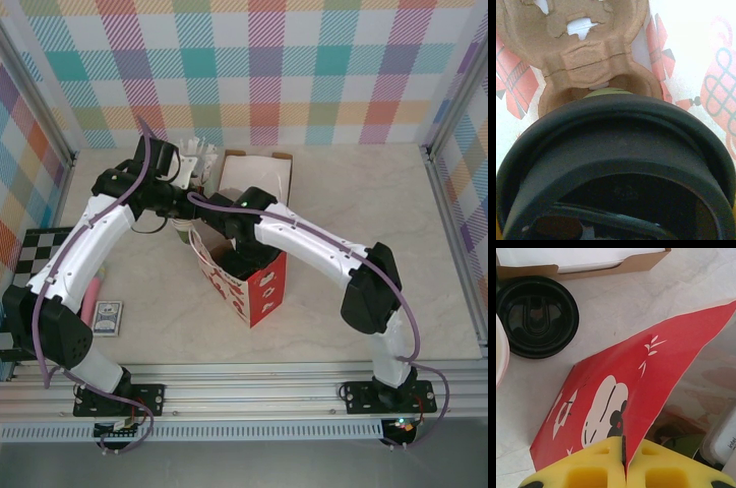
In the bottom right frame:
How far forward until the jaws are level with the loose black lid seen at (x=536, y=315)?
Approximately 21.9 centimeters
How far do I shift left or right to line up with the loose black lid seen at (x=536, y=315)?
10.0 centimeters to the left
